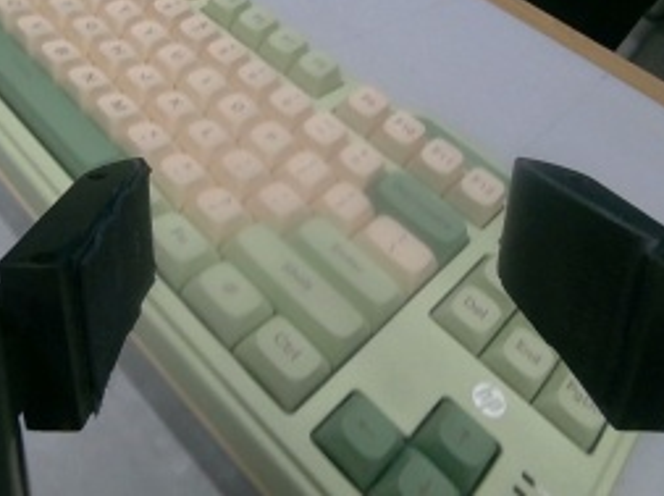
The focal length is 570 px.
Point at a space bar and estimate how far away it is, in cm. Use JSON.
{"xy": [72, 137], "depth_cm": 19.1}
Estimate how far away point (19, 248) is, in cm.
7.3
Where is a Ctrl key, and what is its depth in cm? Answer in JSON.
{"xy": [290, 368], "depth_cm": 15.2}
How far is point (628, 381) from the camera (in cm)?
7.4
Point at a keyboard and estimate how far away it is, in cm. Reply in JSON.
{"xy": [334, 334], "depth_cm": 16.1}
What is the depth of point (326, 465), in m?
0.143
